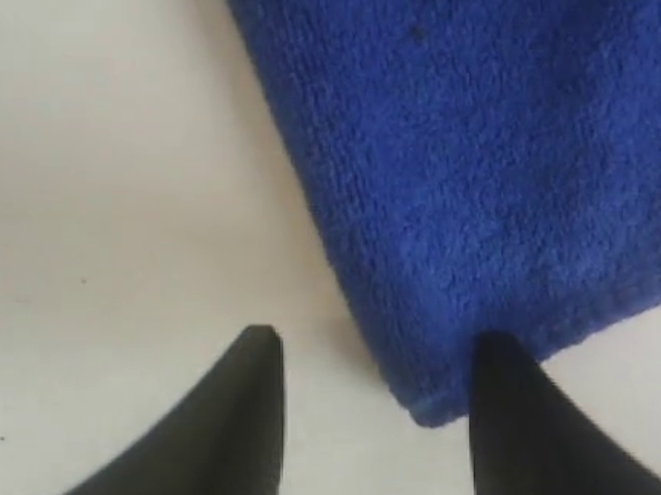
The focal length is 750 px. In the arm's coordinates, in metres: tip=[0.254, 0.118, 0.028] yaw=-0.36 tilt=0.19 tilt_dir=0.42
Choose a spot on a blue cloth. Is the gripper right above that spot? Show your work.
Blue cloth: at (564, 78)
Going straight down, the gripper lands at: (358, 333)
Gap right in the image ~ 0.037 m
Gap up in the image ~ 0.047 m
Image right, in the arm's axes = (cos(yaw), sin(yaw)) = (cos(-0.36), sin(-0.36)) = (0.936, -0.352)
Image up, in the arm's axes = (-sin(yaw), cos(yaw)) = (0.352, 0.936)
Move = gap right * image right + gap up * image up = 0.037 * (0.936, -0.352) + 0.047 * (0.352, 0.936) = (0.051, 0.031) m
Target = tip + move = (0.254, 0.118) + (0.051, 0.031) = (0.305, 0.149) m
Distance to move = sqrt(0.051**2 + 0.031**2) = 0.060 m
Lined up (within 0.02 m)? 0.060 >= 0.02, so no
